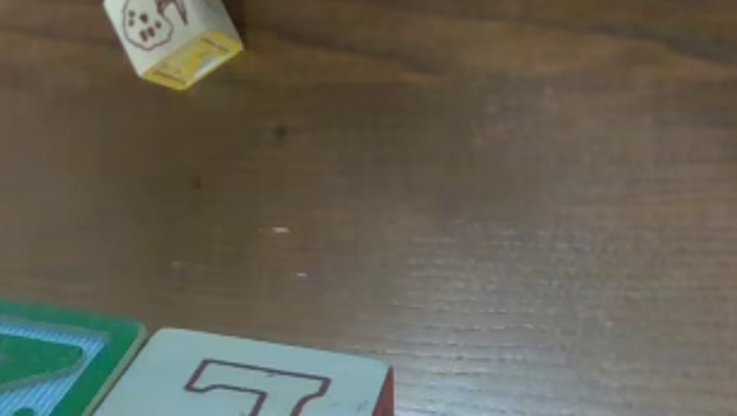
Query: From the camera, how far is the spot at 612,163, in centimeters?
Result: 25.0
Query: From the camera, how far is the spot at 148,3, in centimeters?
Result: 26.9
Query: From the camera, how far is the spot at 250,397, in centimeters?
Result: 8.4
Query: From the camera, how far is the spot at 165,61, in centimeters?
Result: 27.0
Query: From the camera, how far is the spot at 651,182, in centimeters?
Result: 24.6
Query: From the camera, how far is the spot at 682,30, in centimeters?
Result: 24.5
